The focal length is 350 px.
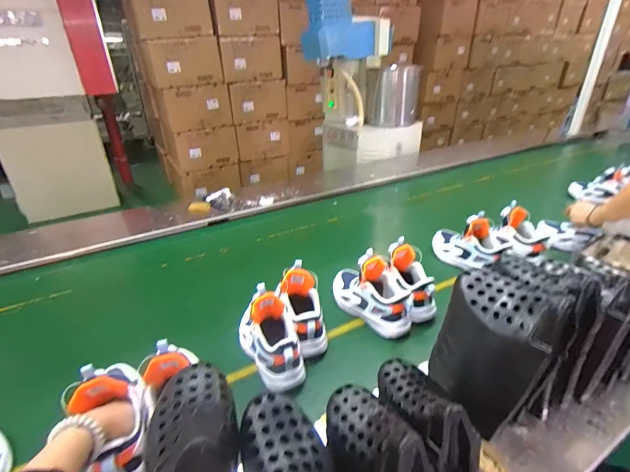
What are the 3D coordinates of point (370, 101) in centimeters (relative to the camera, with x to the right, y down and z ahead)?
(29.5, -71.3, 183.4)

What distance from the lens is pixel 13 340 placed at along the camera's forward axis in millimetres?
798

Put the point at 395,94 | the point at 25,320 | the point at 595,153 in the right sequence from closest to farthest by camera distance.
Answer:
the point at 25,320 → the point at 395,94 → the point at 595,153

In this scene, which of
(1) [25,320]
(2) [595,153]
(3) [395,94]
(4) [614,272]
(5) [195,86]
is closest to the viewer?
(4) [614,272]

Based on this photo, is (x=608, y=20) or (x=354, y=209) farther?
(x=608, y=20)

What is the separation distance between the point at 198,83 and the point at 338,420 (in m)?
2.754

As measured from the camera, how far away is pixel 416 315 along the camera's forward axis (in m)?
0.706

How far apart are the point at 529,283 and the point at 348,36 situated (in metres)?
1.308

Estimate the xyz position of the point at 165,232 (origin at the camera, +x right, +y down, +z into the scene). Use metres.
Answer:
(-0.467, -0.011, 1.079)

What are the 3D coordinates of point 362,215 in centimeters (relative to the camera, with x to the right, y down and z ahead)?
(17.3, -7.5, 126.3)

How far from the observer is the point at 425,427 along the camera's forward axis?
0.369m

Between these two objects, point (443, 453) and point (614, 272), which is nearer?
point (443, 453)

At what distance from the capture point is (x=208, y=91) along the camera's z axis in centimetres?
266.1

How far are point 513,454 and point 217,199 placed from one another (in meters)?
1.132

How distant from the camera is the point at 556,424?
50.1cm

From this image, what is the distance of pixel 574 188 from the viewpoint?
4.184ft

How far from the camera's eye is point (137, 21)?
2.260 metres

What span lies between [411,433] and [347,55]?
148.4 centimetres

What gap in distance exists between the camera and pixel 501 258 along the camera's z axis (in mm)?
514

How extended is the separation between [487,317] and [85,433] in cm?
48.4

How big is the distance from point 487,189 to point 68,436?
156.9 centimetres

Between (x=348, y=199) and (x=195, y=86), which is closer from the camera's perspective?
(x=348, y=199)

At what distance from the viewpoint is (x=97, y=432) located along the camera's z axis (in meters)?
0.393
